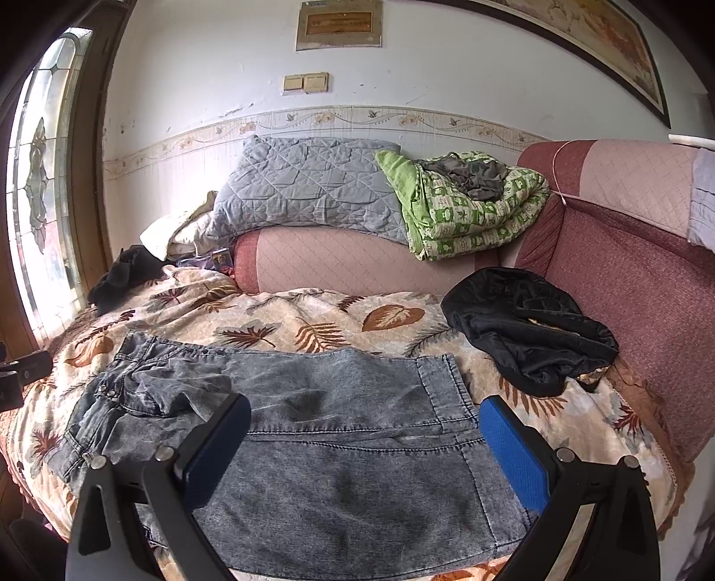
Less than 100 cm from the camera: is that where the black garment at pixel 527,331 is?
Yes.

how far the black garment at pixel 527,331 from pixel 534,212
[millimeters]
Approx. 420 mm.

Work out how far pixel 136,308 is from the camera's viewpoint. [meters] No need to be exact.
Approx. 0.59 m.

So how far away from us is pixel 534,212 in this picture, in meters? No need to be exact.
Approx. 0.65 m.

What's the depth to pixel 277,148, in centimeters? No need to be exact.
Approx. 76 cm.

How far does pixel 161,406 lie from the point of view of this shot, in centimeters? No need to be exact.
Approx. 30 cm.

